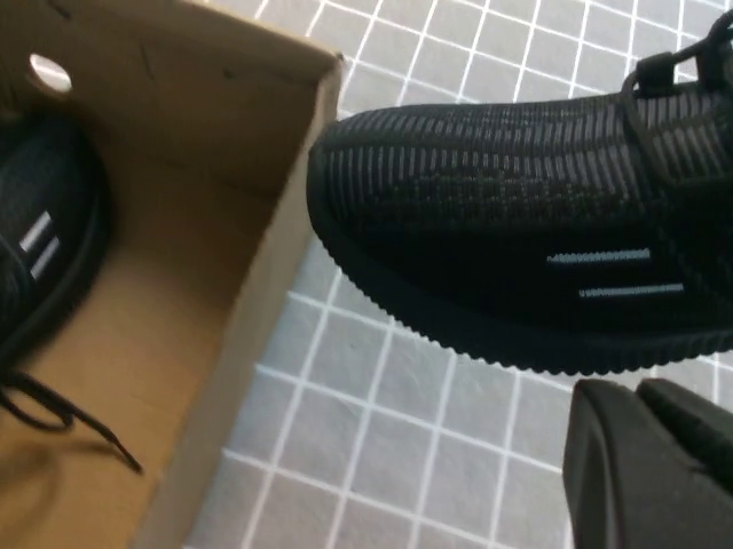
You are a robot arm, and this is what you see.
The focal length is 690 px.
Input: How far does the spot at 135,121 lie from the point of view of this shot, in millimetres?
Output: Roughly 402 mm
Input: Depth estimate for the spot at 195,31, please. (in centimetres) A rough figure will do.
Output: Roughly 33 cm
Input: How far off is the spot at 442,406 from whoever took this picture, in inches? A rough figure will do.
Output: Roughly 15 in
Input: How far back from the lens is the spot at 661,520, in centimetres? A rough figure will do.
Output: Roughly 7 cm
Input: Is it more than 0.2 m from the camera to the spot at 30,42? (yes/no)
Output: Yes
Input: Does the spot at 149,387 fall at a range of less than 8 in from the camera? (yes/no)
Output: No
